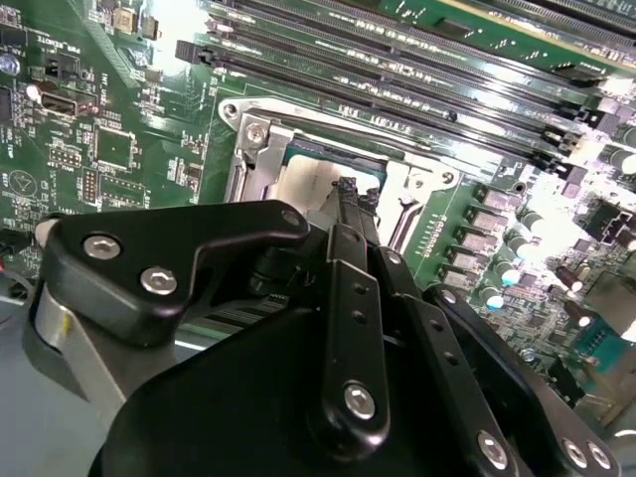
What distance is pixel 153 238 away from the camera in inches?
3.18

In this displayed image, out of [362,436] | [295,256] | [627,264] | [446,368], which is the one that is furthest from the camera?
[627,264]

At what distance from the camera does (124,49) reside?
0.15m

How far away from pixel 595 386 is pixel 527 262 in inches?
2.91

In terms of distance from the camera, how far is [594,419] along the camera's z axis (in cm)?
19.2

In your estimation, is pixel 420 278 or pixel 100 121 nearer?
pixel 100 121

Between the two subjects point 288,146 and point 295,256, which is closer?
point 295,256

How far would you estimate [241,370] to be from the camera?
2.67 inches

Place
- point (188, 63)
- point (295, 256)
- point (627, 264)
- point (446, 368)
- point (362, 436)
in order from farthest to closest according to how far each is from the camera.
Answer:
point (627, 264) → point (188, 63) → point (295, 256) → point (446, 368) → point (362, 436)

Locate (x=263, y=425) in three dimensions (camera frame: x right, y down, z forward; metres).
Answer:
(-0.008, 0.029, 0.060)

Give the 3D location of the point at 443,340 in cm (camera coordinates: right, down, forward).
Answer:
(2.8, 2.3, 8.8)

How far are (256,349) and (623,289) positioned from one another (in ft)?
0.58

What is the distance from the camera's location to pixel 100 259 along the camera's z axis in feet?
0.23

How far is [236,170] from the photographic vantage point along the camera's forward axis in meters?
0.16

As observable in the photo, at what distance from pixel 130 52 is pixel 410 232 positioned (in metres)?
0.14

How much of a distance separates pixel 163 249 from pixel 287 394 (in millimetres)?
37

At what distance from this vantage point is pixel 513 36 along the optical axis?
0.396 feet

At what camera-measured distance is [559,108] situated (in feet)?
0.49

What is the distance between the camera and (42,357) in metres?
0.08

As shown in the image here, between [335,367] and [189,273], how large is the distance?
0.109 ft

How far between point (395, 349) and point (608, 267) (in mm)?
152

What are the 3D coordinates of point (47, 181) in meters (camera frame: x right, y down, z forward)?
(-0.120, -0.025, 0.175)

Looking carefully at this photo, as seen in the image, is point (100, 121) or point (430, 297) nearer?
point (430, 297)
